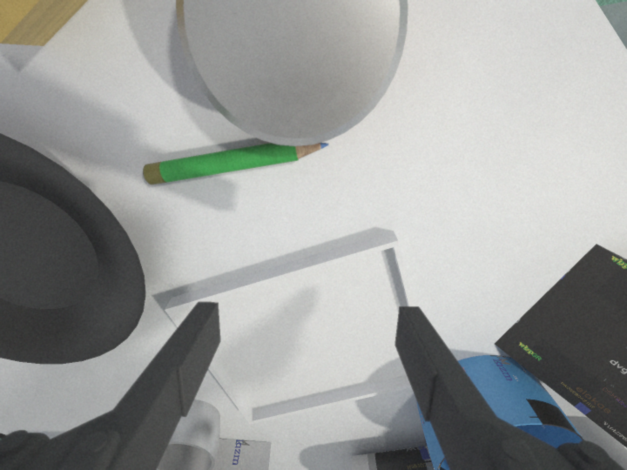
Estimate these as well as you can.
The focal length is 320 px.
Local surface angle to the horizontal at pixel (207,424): 84°
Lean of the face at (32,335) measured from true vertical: 64°
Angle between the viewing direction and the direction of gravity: 28°
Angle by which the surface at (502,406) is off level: 89°
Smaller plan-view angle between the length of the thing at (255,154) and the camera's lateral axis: 9°
